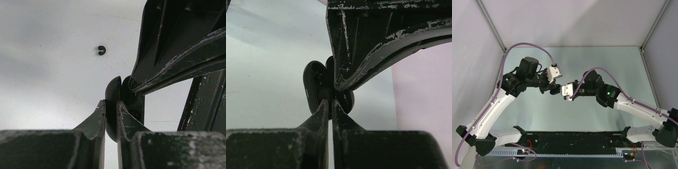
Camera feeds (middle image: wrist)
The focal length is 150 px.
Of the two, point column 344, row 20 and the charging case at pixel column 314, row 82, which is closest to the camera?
Point column 344, row 20, I think.
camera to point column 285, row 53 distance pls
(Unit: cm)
Approximately 43.6 cm.
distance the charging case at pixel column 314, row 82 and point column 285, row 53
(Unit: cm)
Best guess: 32.2 cm.
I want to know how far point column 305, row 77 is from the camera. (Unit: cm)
Roughly 16.5 cm.
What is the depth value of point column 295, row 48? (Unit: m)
0.464 m or so.
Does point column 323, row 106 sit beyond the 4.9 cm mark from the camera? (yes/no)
yes
